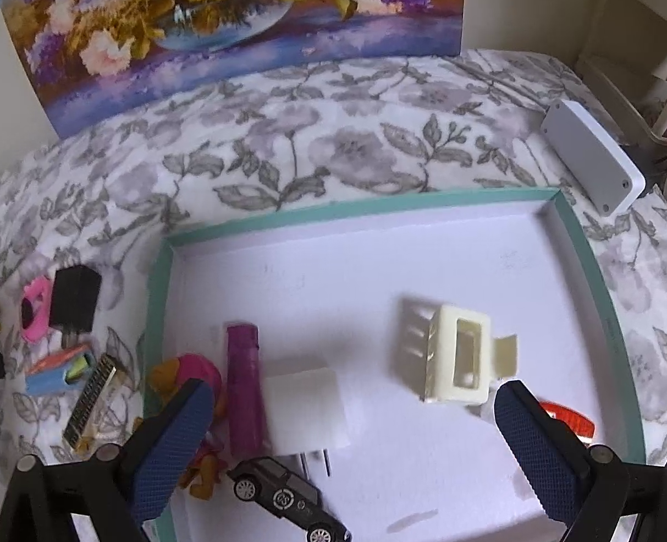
Distance of the spot at pixel (156, 124) from the lens? Report lengths in m. Number only.
Answer:
0.337
From the camera, how far is the spot at pixel (203, 109)? Report lengths in m. Number only.
Answer:
0.334
Between the spot at pixel (270, 354) and the spot at pixel (394, 115), which is nearer the lens?
Answer:
spot at pixel (270, 354)
does the spot at pixel (404, 304) sit further than 0.12 m away from the lens
Answer:
Yes
Please compute the straight-line distance between the spot at pixel (394, 115) and the spot at pixel (523, 195). Report lengths in m. Number only.
Answer:
0.142
How far back from the lens is the spot at pixel (120, 321)? Report lengths in m. Number only.
Answer:
0.227
What's the range from the camera to the spot at pixel (523, 195)? Report lengths in m. Number only.
Answer:
0.213
Judging from the image, how far is the spot at pixel (156, 124) from the spot at pixel (120, 321)? Report lengths in m. Number only.
Answer:
0.244
